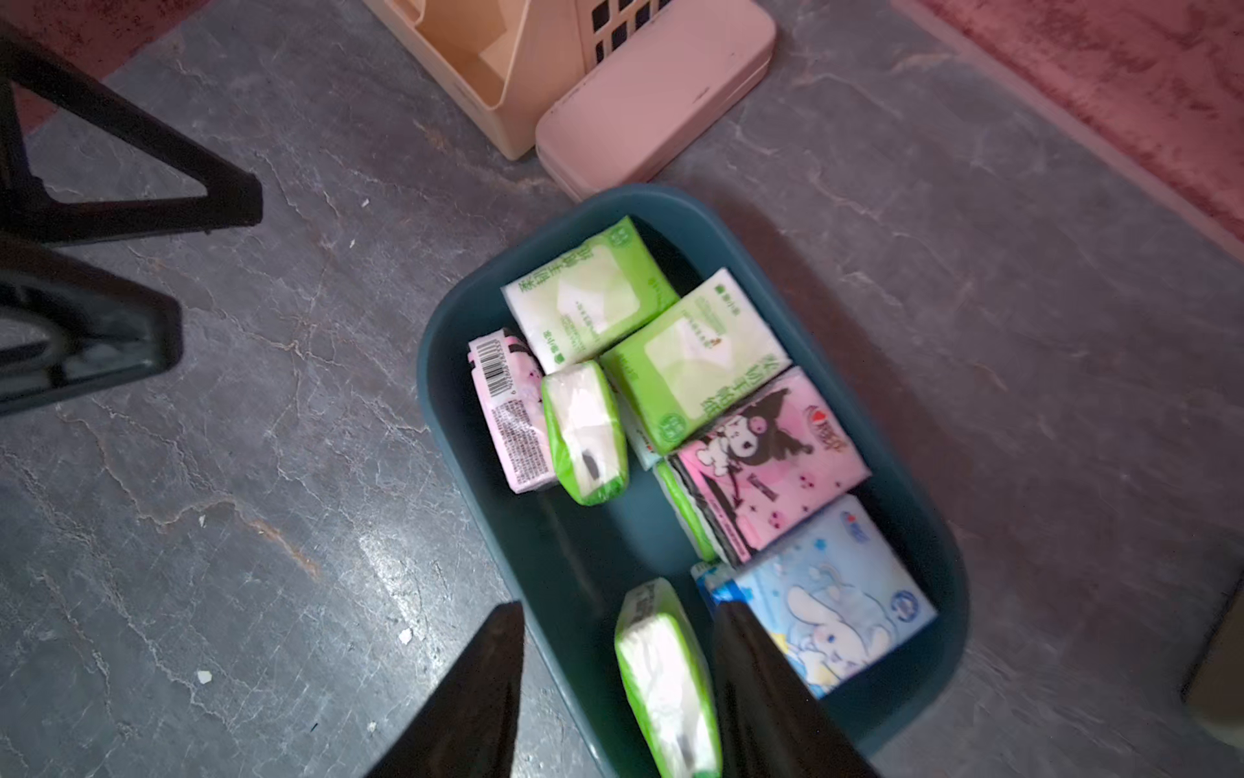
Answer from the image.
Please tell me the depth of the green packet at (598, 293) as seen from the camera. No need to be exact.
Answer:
21 cm
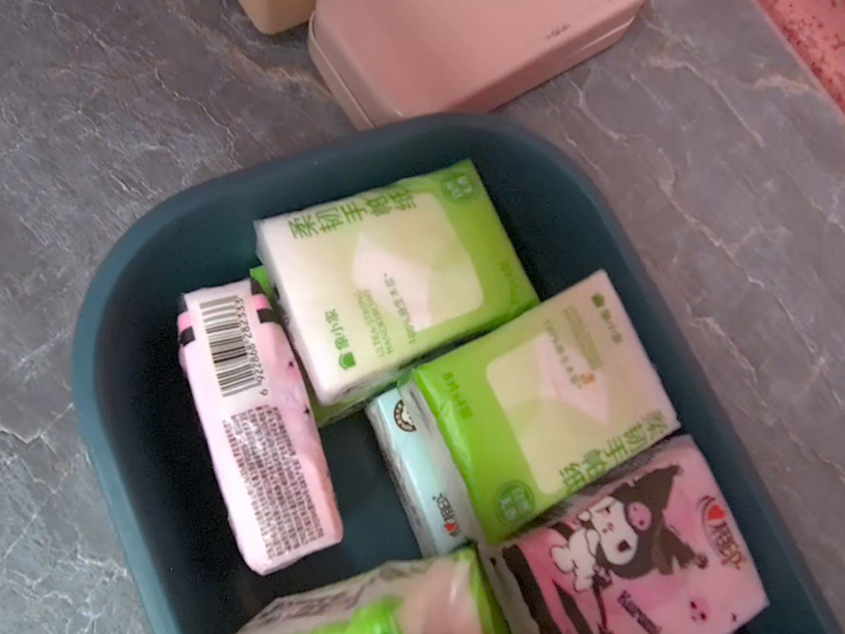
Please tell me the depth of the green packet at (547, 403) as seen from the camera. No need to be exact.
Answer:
16 cm
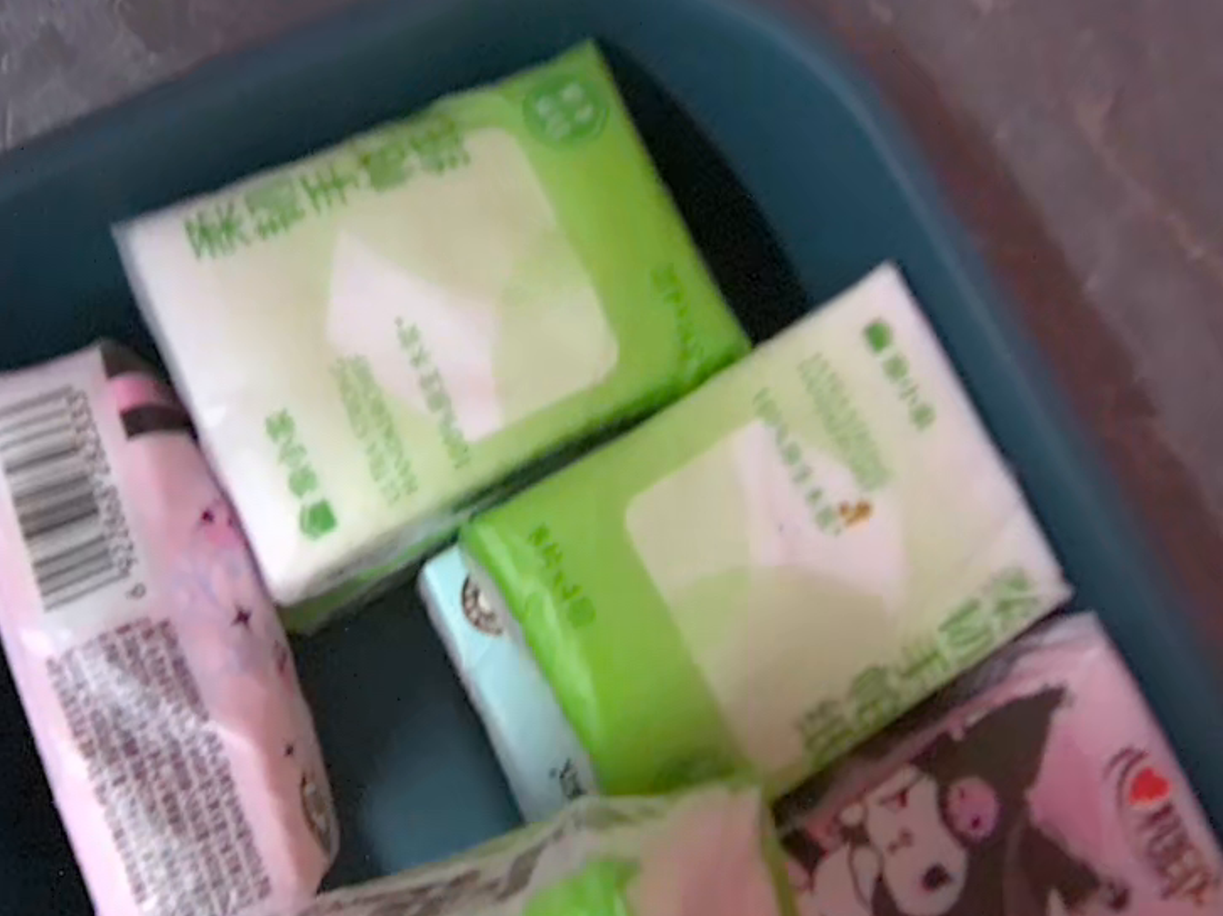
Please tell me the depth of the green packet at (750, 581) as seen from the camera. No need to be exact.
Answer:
15 cm
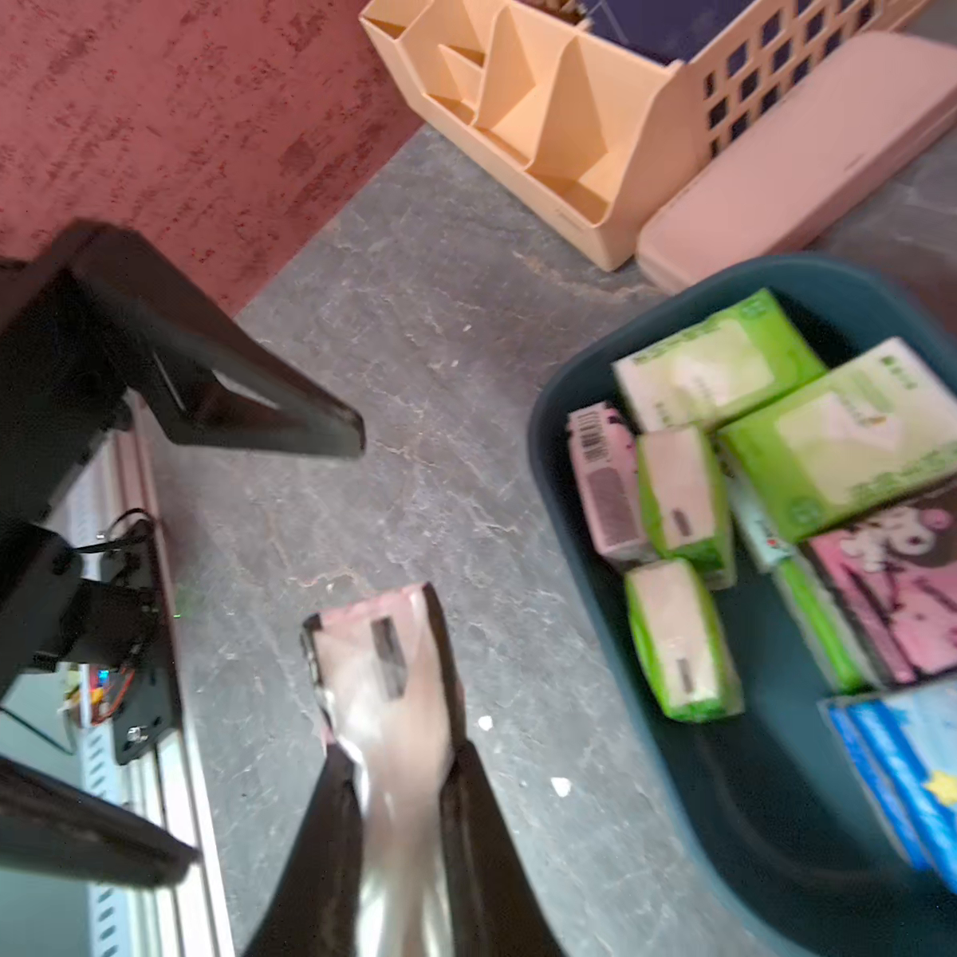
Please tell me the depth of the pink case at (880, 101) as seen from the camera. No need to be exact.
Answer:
28 cm
